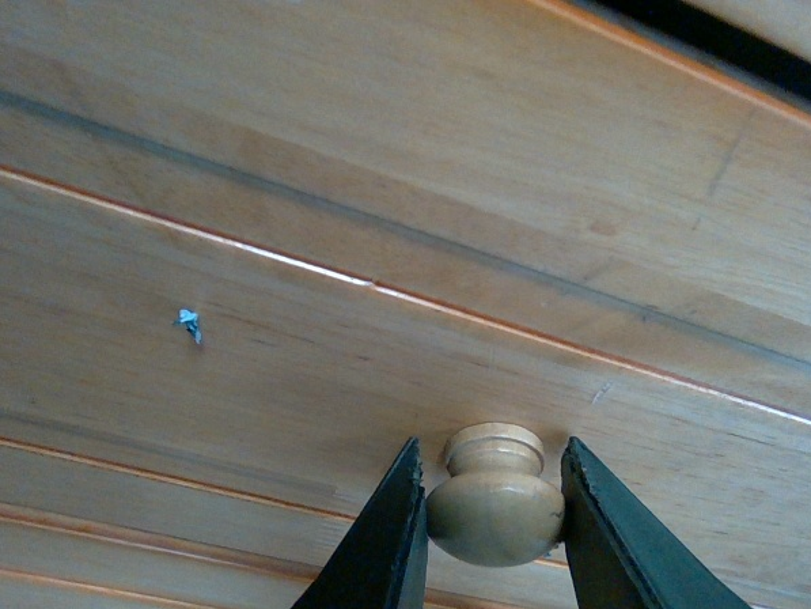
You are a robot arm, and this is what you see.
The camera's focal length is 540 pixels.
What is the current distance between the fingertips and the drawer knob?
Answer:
16 mm
